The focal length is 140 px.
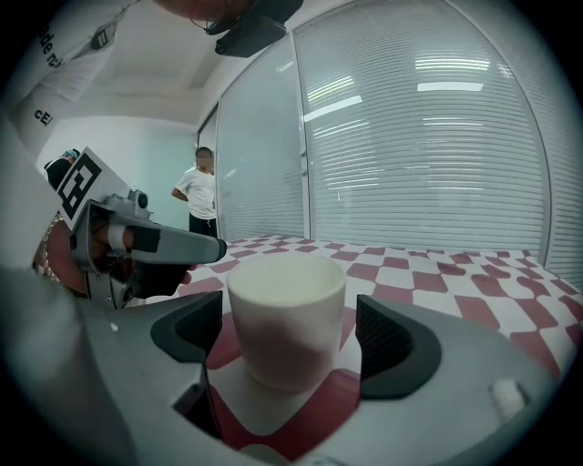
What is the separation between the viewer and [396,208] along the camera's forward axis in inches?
16.35

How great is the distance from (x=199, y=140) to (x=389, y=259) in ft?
9.004

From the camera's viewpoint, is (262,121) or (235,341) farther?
(262,121)

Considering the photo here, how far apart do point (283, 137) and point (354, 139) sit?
1.290 ft

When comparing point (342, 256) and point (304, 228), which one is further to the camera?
point (304, 228)

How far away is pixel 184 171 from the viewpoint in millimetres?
1688

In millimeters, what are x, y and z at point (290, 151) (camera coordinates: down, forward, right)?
(-418, 670, 0)

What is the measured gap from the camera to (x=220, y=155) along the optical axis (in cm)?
117.2

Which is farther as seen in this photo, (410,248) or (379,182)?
(379,182)

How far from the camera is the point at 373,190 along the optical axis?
0.460m

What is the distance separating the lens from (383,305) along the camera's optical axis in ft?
0.171

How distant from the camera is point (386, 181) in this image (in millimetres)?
425

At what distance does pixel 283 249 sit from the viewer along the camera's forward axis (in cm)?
48.5

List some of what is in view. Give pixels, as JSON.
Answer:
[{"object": "cup", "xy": [287, 319]}]

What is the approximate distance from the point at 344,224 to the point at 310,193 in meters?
0.214

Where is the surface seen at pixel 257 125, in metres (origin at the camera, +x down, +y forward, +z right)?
(-0.729, 0.804, -0.226)

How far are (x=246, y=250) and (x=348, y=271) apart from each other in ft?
1.145

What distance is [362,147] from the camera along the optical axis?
45.9 centimetres
